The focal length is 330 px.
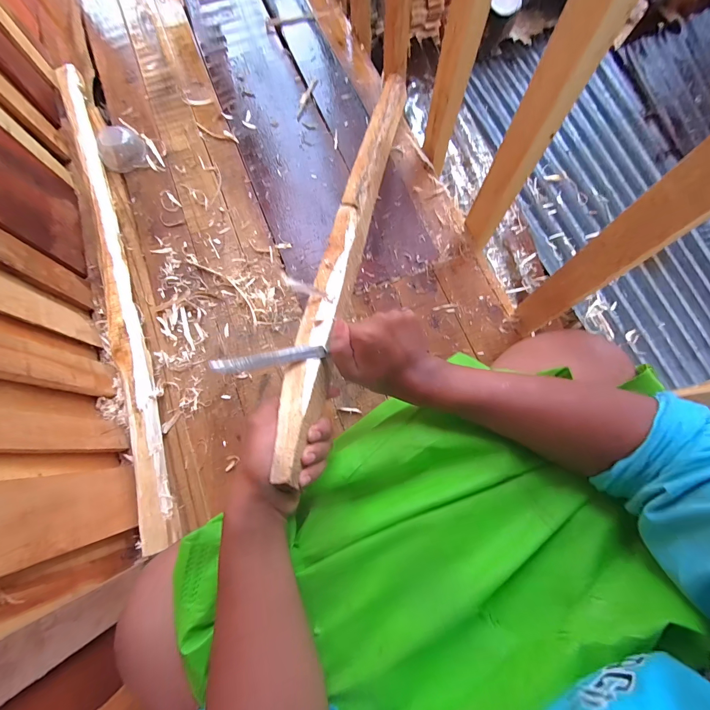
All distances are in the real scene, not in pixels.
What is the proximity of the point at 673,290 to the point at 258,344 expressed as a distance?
1.495 meters

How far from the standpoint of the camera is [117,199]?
0.665m

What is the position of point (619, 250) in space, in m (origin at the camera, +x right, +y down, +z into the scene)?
(0.302, -0.119, 0.375)

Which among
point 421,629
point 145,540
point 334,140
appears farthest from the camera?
point 334,140

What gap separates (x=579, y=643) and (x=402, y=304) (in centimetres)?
47.9

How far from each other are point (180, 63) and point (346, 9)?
428 millimetres

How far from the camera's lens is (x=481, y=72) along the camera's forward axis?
51.44 inches

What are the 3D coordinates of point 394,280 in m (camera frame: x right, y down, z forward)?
(0.074, -0.138, 0.613)

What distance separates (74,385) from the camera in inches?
18.95

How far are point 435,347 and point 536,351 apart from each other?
18.0 centimetres

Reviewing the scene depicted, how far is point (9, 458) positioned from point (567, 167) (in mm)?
1736

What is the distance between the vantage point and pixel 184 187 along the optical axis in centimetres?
67.2

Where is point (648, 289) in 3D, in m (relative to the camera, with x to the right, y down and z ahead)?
(1.074, -0.241, 1.207)

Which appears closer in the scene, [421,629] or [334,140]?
[421,629]

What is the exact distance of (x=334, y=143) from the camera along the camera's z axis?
69.0cm

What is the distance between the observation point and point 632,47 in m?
1.336

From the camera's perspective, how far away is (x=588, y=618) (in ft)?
0.819

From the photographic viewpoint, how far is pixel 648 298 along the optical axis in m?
1.208

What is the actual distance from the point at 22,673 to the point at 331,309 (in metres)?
0.440

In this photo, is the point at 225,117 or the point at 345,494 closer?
the point at 345,494

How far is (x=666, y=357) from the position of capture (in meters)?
1.197

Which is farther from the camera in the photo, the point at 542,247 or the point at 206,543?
the point at 542,247

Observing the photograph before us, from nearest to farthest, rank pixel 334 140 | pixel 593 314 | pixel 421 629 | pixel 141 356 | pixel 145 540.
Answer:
pixel 421 629, pixel 145 540, pixel 141 356, pixel 334 140, pixel 593 314
